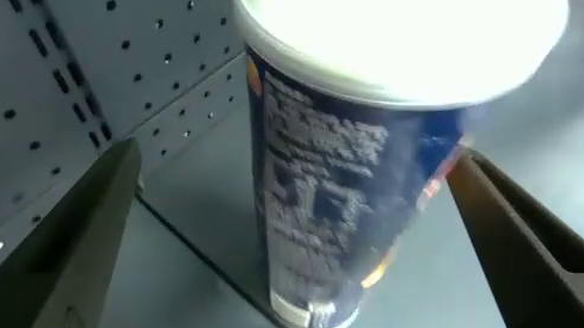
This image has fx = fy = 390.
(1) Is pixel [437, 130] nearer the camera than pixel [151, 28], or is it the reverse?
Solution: pixel [437, 130]
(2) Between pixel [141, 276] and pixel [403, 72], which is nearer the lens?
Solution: pixel [403, 72]
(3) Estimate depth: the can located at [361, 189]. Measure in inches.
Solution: 4.5
